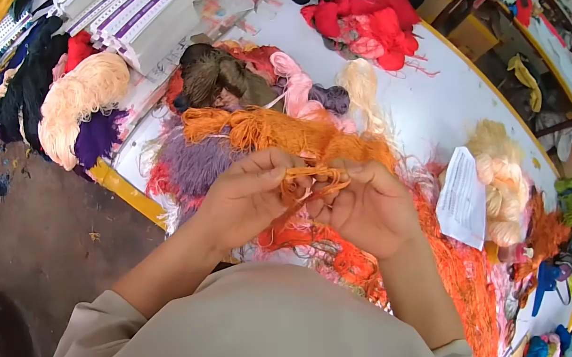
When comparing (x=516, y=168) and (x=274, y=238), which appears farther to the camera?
(x=516, y=168)

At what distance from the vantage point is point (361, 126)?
2.715 ft

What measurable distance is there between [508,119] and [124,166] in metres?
1.500

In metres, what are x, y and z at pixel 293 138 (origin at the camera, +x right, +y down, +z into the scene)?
(0.017, -0.086, 0.627)

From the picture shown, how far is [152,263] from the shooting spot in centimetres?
29.4

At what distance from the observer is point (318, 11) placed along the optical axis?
0.837 m

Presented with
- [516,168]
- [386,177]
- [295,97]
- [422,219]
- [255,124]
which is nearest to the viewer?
[386,177]

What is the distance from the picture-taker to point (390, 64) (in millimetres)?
897

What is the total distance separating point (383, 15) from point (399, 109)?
13.09 inches

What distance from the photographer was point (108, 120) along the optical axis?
0.677 meters

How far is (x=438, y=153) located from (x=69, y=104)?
1130 mm

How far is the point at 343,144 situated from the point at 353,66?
0.298 metres

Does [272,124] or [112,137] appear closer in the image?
[272,124]

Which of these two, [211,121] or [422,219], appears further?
[422,219]

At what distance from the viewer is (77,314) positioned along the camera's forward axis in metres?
0.241

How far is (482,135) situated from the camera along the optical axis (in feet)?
3.051

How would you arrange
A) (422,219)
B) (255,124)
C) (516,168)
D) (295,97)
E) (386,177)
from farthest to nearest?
(516,168), (422,219), (295,97), (255,124), (386,177)

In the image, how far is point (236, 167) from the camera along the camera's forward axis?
312 millimetres

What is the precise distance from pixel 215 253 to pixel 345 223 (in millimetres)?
151

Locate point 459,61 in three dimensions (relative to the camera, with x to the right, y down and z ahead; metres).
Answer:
(0.739, -0.517, 1.005)

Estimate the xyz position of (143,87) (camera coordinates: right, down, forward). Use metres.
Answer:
(-0.402, -0.271, 0.730)

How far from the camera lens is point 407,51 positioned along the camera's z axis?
3.053ft

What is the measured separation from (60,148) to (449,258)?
3.833 ft
